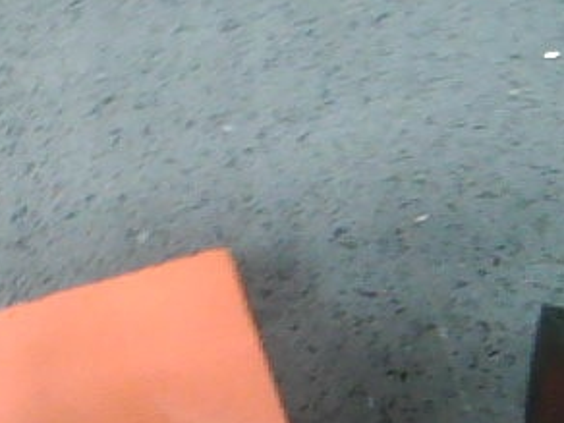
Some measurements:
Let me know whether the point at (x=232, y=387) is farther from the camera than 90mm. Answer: yes
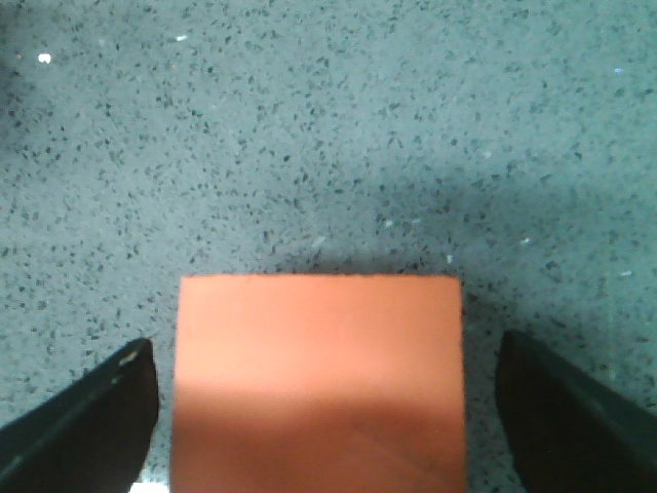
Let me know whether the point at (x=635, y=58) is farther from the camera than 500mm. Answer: no
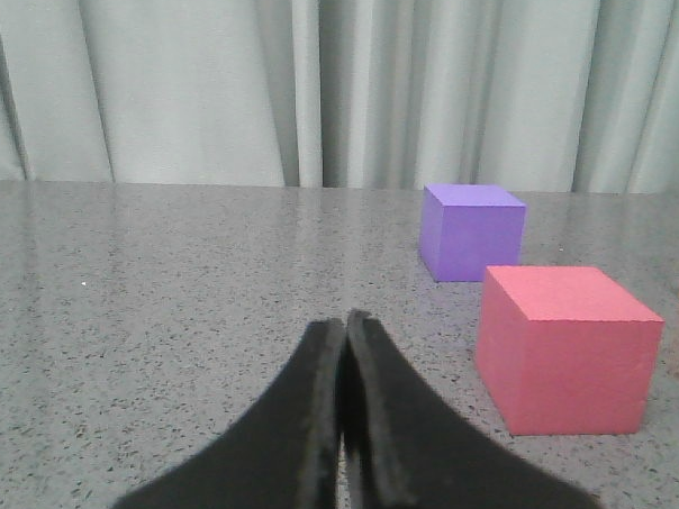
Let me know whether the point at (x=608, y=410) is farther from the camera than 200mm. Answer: yes
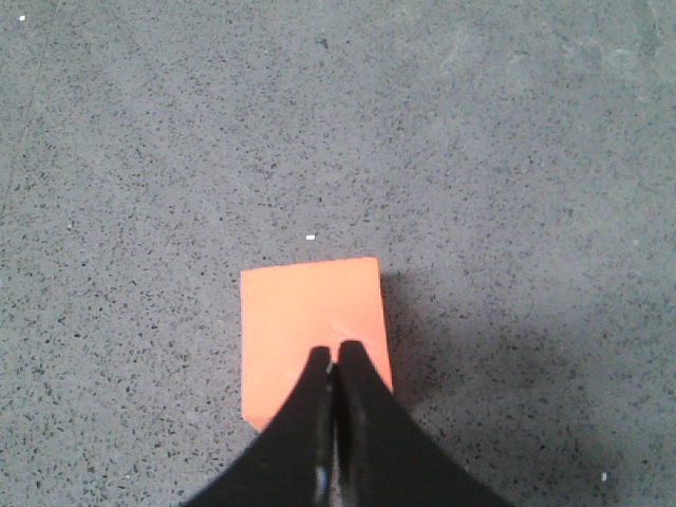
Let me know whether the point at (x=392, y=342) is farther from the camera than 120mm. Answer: yes
